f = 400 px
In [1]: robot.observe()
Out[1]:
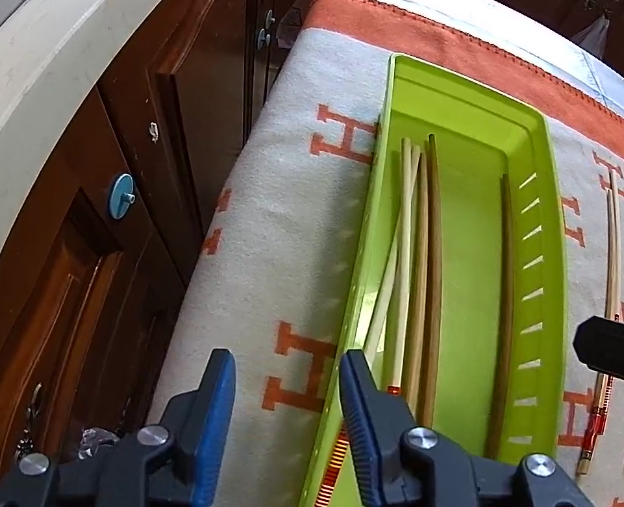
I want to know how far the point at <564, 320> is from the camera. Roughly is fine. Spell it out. seventeen centimetres
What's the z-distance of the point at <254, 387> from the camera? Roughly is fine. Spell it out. eighteen centimetres
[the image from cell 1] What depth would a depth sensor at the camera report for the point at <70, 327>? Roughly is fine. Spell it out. twenty-six centimetres
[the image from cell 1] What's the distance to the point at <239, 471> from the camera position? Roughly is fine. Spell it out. seventeen centimetres
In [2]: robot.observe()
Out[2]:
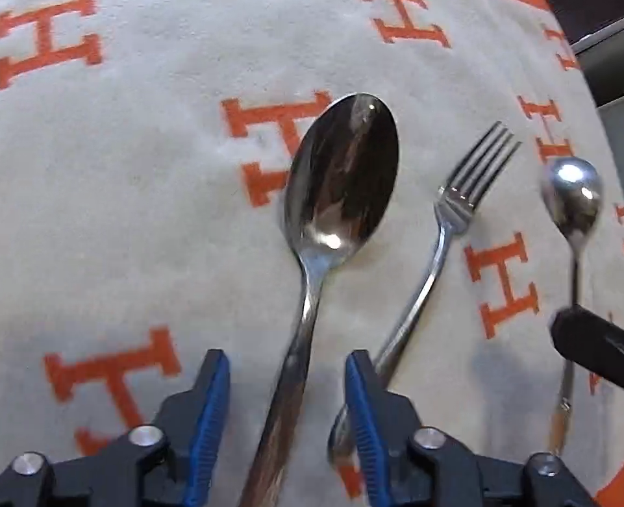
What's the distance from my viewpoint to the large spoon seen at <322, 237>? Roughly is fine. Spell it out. fourteen centimetres
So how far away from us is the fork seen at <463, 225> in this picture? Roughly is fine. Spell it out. seventeen centimetres
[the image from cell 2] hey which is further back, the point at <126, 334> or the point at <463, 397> the point at <463, 397>
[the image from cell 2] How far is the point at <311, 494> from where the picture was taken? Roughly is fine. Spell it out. thirteen centimetres
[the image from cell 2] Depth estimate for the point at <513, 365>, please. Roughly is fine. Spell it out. eighteen centimetres
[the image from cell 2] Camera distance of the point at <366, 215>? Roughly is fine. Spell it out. fourteen centimetres
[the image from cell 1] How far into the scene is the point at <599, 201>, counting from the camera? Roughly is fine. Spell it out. twenty-eight centimetres
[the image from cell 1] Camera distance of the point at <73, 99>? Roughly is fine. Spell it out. fifteen centimetres
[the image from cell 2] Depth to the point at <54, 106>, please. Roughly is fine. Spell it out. twelve centimetres
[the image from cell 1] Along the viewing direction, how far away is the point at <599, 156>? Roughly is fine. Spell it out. thirty centimetres
